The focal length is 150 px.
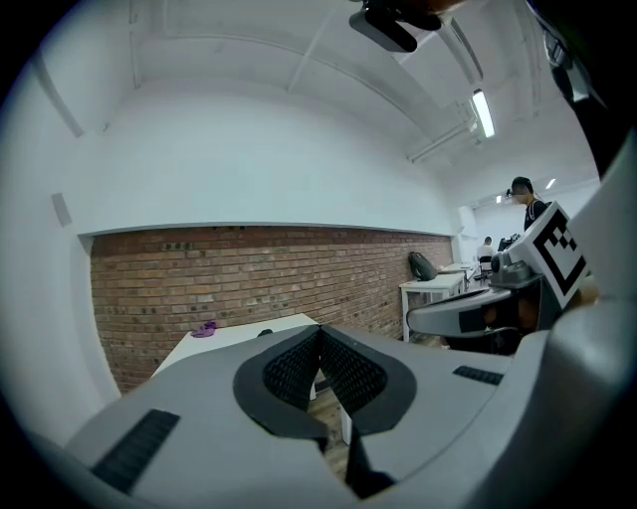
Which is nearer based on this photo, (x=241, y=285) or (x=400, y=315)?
(x=241, y=285)

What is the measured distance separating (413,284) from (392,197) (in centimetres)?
105.1

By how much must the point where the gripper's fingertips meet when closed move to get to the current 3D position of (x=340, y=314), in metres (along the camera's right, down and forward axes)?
(0.186, 0.467, 1.109)

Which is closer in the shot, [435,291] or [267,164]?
[267,164]

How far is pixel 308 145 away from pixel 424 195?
2.053m

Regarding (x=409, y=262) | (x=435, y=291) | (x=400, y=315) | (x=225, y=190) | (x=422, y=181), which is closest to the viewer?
(x=225, y=190)

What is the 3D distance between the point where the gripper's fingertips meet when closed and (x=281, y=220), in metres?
0.911

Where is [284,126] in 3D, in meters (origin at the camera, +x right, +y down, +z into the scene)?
(-0.278, -1.046, 1.004)

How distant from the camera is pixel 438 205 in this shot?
234.0 cm

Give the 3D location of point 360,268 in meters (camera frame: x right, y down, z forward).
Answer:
(0.403, 0.144, 1.384)

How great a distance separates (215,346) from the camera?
57.4 centimetres

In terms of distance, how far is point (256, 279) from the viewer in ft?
3.139

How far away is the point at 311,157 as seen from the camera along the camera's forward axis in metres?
1.101

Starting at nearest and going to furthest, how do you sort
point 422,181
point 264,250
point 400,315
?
1. point 264,250
2. point 400,315
3. point 422,181

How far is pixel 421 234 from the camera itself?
206.5cm

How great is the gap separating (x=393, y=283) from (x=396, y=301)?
0.220 m

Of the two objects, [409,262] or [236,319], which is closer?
[236,319]

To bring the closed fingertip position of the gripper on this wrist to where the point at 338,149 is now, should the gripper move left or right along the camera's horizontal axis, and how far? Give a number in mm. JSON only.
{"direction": "right", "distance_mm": 191}

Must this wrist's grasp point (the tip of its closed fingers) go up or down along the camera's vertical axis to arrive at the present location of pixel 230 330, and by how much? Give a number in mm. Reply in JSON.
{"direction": "down", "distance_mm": 416}

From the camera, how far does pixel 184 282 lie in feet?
2.437

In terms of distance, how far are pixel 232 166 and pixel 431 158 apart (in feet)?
10.875

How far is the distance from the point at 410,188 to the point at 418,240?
2.504 ft

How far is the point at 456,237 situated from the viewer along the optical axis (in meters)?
2.651

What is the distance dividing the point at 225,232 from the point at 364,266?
47.58 inches

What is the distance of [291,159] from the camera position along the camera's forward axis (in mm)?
1015

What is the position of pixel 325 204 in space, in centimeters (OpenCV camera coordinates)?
(6.0, -38.0, 111.9)

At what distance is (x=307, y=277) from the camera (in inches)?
44.36
